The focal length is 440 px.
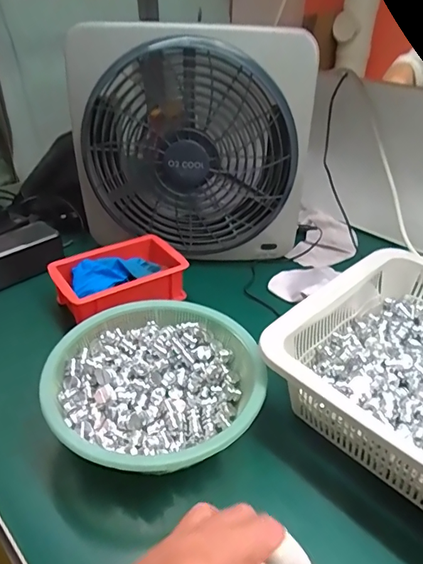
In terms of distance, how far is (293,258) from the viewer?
0.66 metres

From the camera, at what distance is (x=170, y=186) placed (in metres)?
0.58

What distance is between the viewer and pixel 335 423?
364 millimetres

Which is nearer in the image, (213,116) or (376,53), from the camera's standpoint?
(213,116)

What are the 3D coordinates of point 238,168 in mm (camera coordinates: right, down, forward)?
(34, -147, 573)

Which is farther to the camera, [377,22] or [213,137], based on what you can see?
[377,22]

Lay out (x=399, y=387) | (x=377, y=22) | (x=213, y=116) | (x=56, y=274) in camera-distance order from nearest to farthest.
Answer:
(x=399, y=387)
(x=56, y=274)
(x=213, y=116)
(x=377, y=22)

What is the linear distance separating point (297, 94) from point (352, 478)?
16.31 inches

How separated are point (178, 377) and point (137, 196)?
0.27 meters

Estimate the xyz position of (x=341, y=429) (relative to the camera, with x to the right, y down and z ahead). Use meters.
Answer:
(0.106, 0.120, 0.361)

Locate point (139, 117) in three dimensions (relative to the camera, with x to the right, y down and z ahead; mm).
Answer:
(-90, -206, 557)

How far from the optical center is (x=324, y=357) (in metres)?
0.43

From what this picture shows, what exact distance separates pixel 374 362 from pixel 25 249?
0.45 m

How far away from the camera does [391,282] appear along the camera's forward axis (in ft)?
1.61

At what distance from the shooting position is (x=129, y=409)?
38.6 cm

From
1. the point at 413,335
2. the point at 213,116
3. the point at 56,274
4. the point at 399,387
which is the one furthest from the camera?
the point at 213,116

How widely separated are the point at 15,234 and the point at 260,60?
1.287ft

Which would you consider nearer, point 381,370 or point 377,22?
point 381,370

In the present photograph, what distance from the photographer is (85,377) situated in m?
0.40

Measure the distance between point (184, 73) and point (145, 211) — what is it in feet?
0.60

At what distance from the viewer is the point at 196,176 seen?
567mm

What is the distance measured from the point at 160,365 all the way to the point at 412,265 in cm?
29.2

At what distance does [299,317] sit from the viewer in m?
0.41
